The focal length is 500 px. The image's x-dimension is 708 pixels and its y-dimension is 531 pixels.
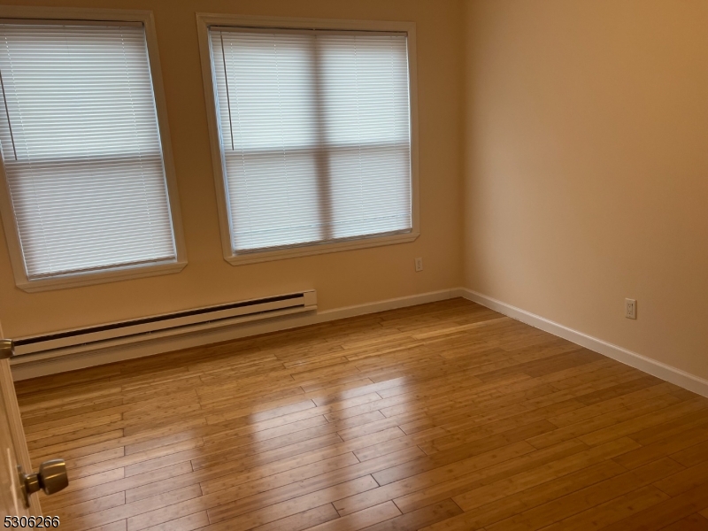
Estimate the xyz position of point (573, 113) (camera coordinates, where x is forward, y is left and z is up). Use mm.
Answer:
(3223, -1420, 984)

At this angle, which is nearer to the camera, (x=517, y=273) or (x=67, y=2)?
(x=67, y=2)

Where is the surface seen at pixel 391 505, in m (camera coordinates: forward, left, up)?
(1.98, -0.15, -0.96)

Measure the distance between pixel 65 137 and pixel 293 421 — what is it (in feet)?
7.73

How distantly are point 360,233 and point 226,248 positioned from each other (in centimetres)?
112

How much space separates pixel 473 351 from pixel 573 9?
2.28m

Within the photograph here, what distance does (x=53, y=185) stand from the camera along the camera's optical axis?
10.7 feet

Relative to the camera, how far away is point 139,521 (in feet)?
6.47

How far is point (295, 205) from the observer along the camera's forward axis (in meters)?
3.91

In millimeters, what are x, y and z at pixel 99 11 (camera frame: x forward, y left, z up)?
(3156, 1615, 1615)

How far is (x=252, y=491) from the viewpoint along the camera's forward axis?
6.92ft

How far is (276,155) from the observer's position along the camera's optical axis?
379 centimetres

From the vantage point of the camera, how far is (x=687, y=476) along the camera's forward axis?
205 centimetres

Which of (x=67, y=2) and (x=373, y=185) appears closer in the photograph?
(x=67, y=2)

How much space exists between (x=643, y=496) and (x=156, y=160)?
337 centimetres

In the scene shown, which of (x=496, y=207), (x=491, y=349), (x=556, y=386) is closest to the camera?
(x=556, y=386)

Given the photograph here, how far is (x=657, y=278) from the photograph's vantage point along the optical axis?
9.29ft

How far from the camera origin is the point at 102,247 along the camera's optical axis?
11.3 feet

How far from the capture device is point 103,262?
3.46 metres

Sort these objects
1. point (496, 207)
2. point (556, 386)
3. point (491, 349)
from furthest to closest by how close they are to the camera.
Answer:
point (496, 207) > point (491, 349) > point (556, 386)

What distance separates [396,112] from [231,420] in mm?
2733

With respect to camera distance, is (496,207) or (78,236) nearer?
(78,236)

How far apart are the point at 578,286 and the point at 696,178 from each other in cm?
105
